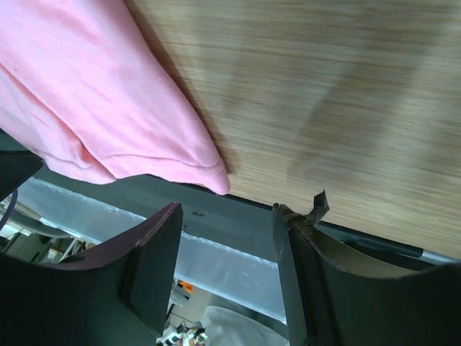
In this wrist-cam shot, is the salmon-pink soft cloth t-shirt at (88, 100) on the left or the right side of the fingers?
=> left
Forward gap along the approach axis between gripper tips and the salmon-pink soft cloth t-shirt (centimeters)?
=> approximately 5.4 centimetres
